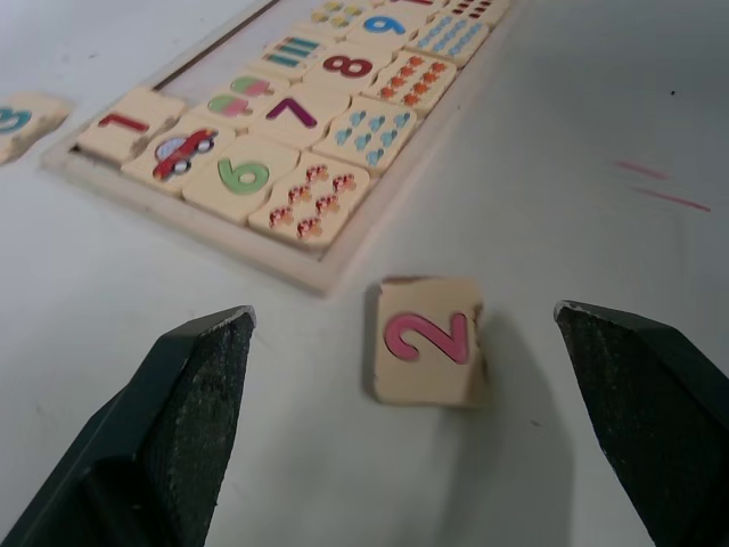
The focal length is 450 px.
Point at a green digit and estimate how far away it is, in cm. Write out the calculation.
Pixel: (231, 177)
Opposite edges: (218, 174), (267, 182)
Apparent span = sqrt((267 - 218)^2 + (182 - 174)^2) = 50 px
Real span ≈ 1.7 cm
Distance from the camera = focal length * real span / apparent span = 450 * 1.7 / 50 = 15.3 cm
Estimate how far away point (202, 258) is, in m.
0.137
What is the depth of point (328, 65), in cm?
18.9
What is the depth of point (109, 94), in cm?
19.0
